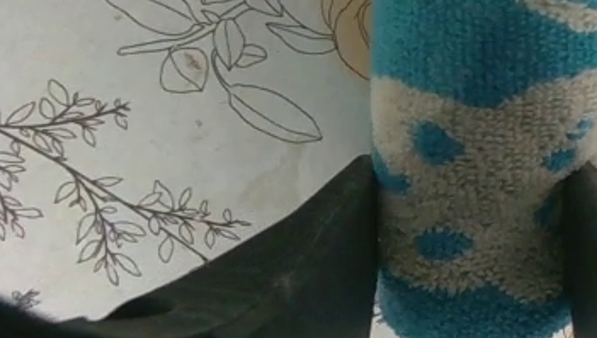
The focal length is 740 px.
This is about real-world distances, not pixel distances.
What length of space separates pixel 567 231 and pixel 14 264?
10.6 cm

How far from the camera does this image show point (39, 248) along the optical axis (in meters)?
0.16

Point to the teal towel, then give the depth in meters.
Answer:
(497, 97), 0.111 meters

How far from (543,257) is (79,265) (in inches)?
3.52

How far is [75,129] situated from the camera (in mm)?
149

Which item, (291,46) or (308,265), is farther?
(291,46)

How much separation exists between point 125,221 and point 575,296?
0.10 meters

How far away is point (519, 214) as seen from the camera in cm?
11.8

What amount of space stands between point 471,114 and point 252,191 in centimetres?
5.8

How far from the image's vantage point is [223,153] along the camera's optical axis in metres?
0.15

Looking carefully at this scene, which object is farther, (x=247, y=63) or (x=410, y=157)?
(x=247, y=63)

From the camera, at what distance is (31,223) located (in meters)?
0.15

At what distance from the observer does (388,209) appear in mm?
114

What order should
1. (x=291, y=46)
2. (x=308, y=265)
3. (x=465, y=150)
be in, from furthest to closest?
(x=291, y=46) > (x=465, y=150) > (x=308, y=265)

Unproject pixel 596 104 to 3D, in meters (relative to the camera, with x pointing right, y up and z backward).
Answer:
(0.047, 0.010, -0.111)

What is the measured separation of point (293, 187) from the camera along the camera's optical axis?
158 mm

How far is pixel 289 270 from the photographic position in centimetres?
9.2

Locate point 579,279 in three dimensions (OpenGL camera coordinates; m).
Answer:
(0.032, -0.013, -0.082)
